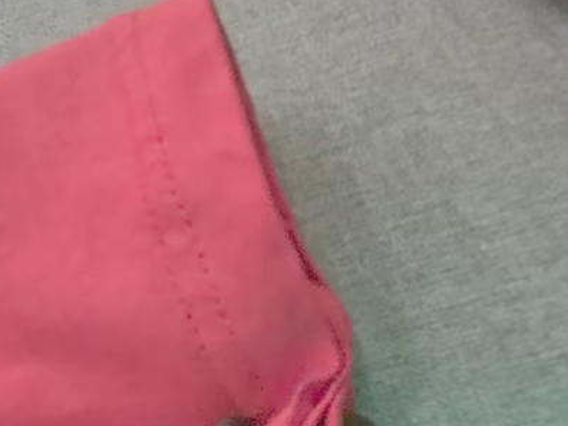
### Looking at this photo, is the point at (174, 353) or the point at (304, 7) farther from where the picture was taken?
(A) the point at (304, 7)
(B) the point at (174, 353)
A

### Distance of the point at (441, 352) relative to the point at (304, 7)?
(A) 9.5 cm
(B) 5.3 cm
A

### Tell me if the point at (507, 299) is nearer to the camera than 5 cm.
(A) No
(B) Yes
A

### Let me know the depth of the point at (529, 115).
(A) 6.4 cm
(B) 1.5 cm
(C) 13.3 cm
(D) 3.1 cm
C

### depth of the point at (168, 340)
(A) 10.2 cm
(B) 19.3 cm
A

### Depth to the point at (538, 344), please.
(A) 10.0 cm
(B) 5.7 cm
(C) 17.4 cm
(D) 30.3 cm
A

